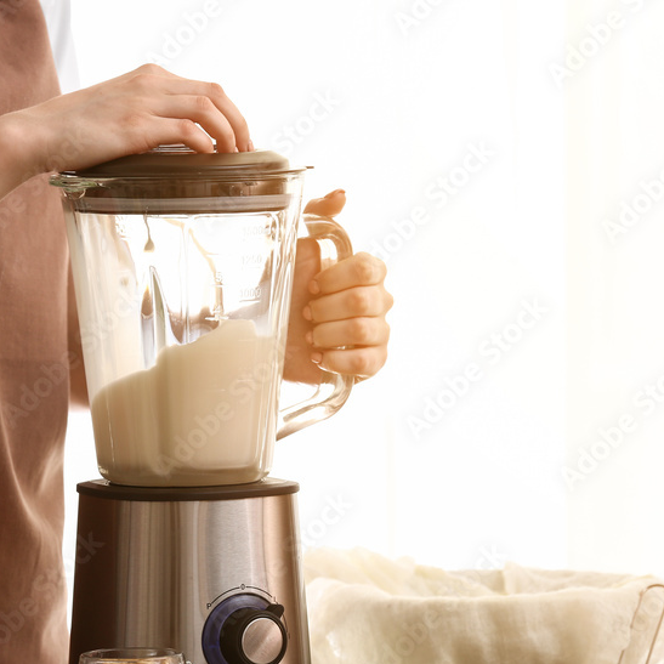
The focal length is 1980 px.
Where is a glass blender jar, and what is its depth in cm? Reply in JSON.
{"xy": [189, 312], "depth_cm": 128.0}
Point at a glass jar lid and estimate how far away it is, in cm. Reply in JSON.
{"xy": [181, 182], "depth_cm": 121.7}
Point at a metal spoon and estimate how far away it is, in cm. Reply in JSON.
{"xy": [650, 648], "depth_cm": 137.4}
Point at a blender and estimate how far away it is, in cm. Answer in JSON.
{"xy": [197, 433], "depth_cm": 122.4}
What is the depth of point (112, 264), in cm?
128.2
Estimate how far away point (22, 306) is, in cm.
142.4
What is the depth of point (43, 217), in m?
1.45
